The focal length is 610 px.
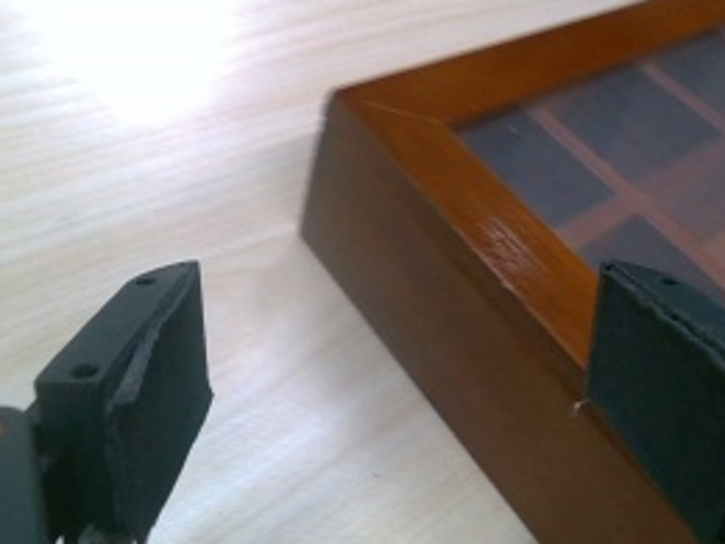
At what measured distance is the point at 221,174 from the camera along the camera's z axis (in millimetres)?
218

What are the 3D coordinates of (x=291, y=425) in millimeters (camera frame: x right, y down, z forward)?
(-20, 43, 169)

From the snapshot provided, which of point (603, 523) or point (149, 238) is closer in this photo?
point (603, 523)

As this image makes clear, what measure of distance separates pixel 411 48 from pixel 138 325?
251 millimetres

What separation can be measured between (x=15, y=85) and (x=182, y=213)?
0.088 m

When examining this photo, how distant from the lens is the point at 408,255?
168 millimetres

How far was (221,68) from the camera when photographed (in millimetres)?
253

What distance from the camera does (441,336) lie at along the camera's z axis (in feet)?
0.550

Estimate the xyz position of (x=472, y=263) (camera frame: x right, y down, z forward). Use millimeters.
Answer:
(27, -2, 150)

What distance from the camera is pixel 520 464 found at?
6.28 inches

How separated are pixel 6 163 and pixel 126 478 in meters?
0.172

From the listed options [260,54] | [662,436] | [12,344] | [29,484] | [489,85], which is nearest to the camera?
[29,484]

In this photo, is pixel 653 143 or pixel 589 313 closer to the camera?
pixel 589 313

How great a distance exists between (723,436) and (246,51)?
243 mm

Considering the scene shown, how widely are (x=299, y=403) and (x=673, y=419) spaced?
0.112m

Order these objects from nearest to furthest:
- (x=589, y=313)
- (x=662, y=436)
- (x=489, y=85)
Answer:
(x=662, y=436), (x=589, y=313), (x=489, y=85)

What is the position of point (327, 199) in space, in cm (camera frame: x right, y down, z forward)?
(-1.1, -2.3, 19.0)

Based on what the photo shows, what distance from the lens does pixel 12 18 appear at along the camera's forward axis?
0.244m

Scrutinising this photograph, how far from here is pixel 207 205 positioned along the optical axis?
20.9 cm

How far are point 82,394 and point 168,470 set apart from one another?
20 mm

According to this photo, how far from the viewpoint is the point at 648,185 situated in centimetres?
18.7

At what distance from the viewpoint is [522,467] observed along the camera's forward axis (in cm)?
15.8
